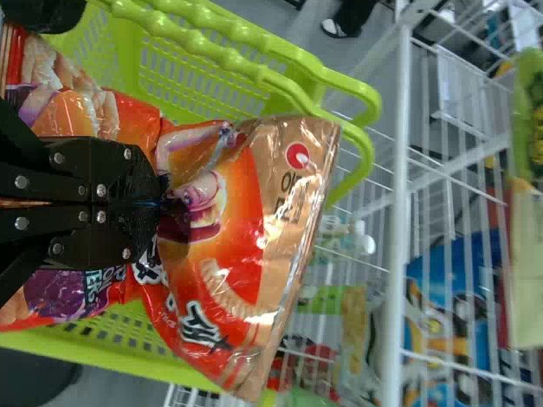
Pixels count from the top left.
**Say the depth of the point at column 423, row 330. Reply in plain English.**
The z-distance from the camera to the point at column 423, row 330 is 16.0 inches.

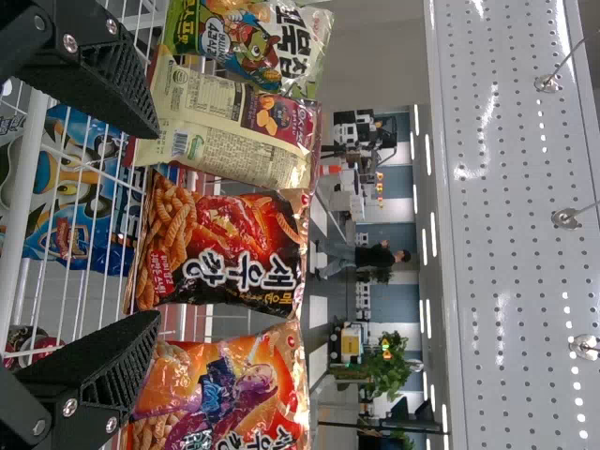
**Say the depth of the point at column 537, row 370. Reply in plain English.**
The z-distance from the camera to the point at column 537, row 370 is 15.5 inches.

